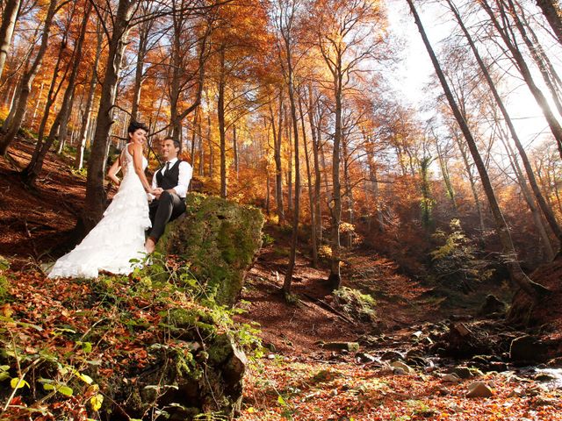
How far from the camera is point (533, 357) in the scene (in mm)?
6328

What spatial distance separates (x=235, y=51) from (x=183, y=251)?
9.01 meters

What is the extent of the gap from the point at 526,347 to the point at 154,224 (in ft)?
25.1

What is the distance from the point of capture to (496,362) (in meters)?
6.12

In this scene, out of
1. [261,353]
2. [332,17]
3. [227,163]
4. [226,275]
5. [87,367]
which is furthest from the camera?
[227,163]

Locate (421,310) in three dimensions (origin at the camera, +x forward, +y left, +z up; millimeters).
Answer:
(14820, -6676, -4763)

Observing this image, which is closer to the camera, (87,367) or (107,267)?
(87,367)

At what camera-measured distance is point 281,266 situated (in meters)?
14.2

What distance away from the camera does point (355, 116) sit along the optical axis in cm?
1551

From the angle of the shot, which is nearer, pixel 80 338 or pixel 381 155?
pixel 80 338

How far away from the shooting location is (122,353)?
6.54 feet

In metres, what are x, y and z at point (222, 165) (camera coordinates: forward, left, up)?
(12.29, 2.29, 1.78)

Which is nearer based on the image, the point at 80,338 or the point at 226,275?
the point at 80,338

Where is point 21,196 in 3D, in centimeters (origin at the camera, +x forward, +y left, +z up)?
(804, 667, 35)

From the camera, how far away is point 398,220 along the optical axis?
20.5 meters

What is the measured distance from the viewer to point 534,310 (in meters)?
8.45

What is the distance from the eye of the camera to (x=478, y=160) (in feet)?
29.8

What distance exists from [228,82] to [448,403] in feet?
39.2

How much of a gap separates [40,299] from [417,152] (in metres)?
33.7

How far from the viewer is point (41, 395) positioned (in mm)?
1532

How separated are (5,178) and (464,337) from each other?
39.9ft

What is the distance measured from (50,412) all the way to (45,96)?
36.5 meters

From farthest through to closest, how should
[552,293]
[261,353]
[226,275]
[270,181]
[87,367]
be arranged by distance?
[270,181], [552,293], [226,275], [261,353], [87,367]
